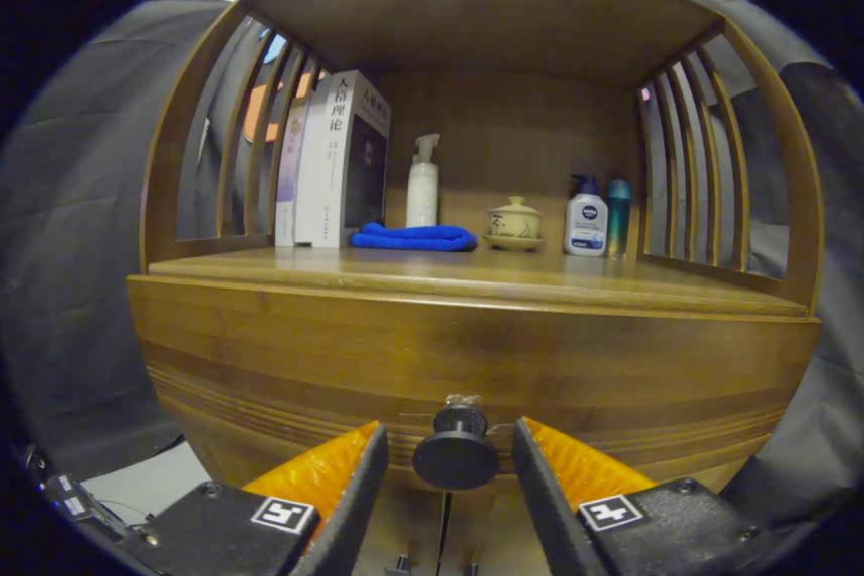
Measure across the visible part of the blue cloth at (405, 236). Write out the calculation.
Physical size ≈ 14.1 cm
Edge pixels: (354, 235), (476, 239)
Size in the image = sqrt((476 - 354)^2 + (239 - 235)^2) = 122 px
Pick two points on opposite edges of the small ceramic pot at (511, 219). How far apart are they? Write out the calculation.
Physical size ≈ 6.8 cm
Edge pixels: (489, 214), (540, 218)
Size in the image = sqrt((540 - 489)^2 + (218 - 214)^2) = 51 px
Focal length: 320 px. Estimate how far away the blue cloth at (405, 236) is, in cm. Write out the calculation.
Distance from the camera = focal length * physical size / size in the image = 320 * 14.1 / 122 = 37.0 cm
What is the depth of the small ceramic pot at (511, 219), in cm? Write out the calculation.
Distance from the camera = focal length * physical size / size in the image = 320 * 6.8 / 51 = 42.7 cm
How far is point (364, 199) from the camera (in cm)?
40.6
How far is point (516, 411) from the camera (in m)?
0.155
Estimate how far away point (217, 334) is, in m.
0.166
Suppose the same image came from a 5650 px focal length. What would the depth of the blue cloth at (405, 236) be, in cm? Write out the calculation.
Distance from the camera = focal length * physical size / size in the image = 5650 * 14.1 / 122 = 653.0 cm
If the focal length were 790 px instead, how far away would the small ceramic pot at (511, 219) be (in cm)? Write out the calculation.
Distance from the camera = focal length * physical size / size in the image = 790 * 6.8 / 51 = 105.3 cm
